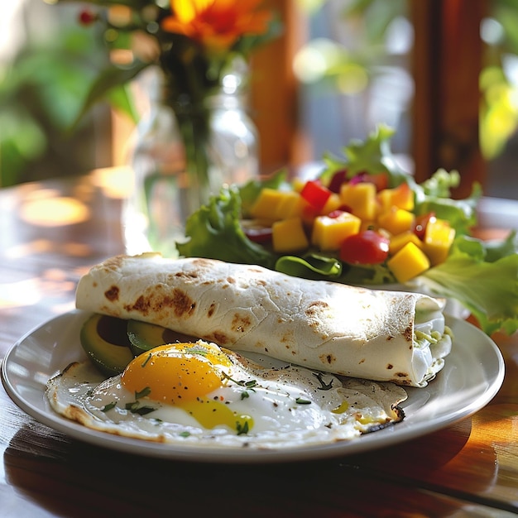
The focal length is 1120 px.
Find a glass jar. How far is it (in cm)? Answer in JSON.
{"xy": [185, 164], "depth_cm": 77.1}
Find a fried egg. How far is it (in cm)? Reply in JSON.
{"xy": [223, 400], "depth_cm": 46.8}
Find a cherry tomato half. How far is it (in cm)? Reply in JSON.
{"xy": [365, 248], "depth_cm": 60.2}
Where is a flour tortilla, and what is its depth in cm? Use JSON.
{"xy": [275, 316], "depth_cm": 52.3}
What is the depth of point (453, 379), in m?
0.506
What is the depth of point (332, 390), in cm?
49.3
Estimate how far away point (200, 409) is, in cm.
46.6
